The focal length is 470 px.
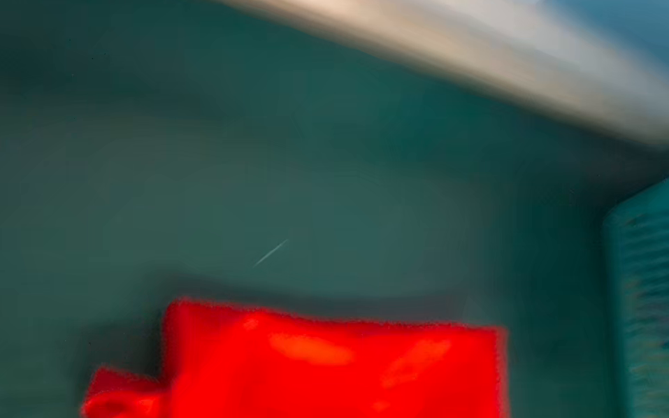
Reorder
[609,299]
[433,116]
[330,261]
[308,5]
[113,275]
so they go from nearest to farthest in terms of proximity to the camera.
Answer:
[113,275]
[308,5]
[330,261]
[433,116]
[609,299]

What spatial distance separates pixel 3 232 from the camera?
17.9 centimetres

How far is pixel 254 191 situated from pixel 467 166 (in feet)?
0.59

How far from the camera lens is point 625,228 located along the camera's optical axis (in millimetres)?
466

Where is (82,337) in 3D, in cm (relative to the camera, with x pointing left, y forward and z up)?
(11.0, 18.9, -5.2)

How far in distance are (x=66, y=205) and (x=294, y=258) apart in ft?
0.39

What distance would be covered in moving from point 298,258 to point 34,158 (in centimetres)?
13.8

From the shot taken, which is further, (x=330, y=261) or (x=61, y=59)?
(x=330, y=261)

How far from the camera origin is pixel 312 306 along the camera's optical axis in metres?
0.27

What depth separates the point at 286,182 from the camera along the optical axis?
0.27 m

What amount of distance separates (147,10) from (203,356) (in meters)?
0.16

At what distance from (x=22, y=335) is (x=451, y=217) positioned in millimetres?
273

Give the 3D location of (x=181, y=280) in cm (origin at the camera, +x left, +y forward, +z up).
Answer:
(7.6, 22.1, -3.4)

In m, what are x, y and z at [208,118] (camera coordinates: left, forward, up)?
(0.066, 0.246, 0.042)

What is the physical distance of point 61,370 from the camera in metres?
0.18

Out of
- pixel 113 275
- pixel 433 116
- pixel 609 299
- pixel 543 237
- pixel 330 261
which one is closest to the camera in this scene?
pixel 113 275

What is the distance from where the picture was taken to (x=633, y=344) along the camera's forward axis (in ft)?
1.45

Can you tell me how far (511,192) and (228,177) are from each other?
0.798 ft

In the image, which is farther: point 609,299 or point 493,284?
point 609,299

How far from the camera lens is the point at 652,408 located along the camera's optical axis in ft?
1.38

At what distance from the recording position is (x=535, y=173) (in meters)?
0.42

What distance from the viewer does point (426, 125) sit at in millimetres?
347

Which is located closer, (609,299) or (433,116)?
(433,116)
